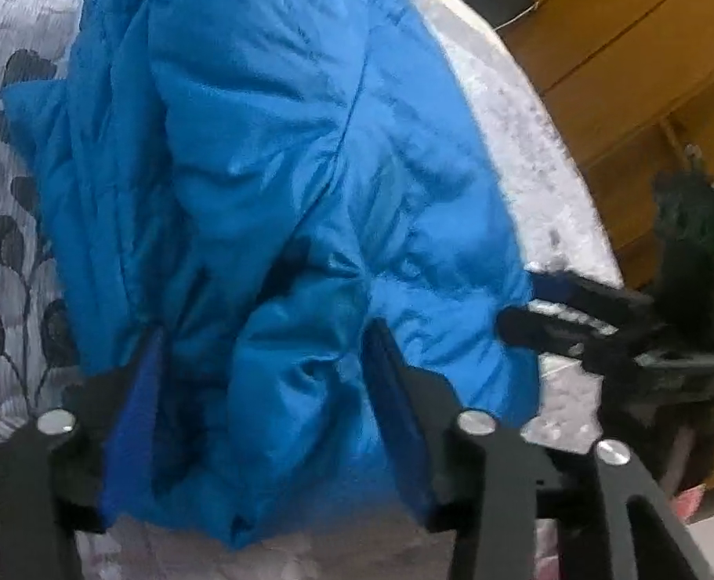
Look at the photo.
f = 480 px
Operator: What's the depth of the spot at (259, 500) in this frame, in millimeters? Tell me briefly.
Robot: The camera sees the spot at (259, 500) at a depth of 124 millimeters.
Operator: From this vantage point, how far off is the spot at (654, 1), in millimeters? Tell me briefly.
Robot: The spot at (654, 1) is at a depth of 1414 millimeters.
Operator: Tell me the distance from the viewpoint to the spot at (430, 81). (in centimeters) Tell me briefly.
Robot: From the lens, the spot at (430, 81) is about 21 centimeters away.
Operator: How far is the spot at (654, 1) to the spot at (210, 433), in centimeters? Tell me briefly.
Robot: Taking depth into account, the spot at (654, 1) and the spot at (210, 433) are 215 centimeters apart.
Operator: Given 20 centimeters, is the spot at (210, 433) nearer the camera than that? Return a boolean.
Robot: true
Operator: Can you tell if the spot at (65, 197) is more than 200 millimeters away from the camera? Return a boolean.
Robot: false
